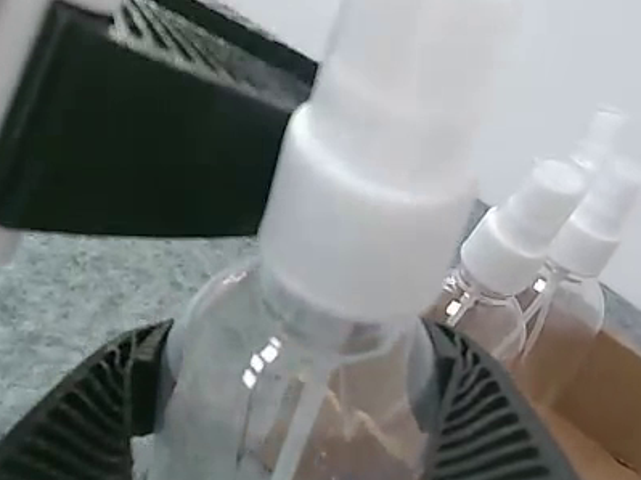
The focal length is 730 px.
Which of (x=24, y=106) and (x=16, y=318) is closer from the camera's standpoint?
(x=24, y=106)

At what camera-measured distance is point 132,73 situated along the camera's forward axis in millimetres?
74

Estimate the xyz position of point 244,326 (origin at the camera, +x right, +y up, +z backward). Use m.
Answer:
(-0.010, -0.012, -0.102)

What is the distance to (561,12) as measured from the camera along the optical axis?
482 mm

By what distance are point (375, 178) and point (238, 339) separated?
0.111ft

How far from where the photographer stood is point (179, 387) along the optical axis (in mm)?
109

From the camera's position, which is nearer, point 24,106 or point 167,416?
point 24,106

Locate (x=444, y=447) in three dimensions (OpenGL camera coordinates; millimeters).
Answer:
(16, -26, -97)

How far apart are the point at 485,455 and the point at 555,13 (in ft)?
1.479

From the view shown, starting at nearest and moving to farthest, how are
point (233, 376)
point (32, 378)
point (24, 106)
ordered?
point (24, 106) → point (233, 376) → point (32, 378)

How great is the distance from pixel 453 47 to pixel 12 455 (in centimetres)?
7.0

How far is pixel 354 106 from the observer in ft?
0.261

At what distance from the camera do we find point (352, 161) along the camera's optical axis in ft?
0.268

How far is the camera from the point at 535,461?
0.090 meters

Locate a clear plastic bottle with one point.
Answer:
(257, 400)

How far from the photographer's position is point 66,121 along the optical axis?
73 mm

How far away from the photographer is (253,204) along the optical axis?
9.4cm

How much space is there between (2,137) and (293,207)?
0.109 feet
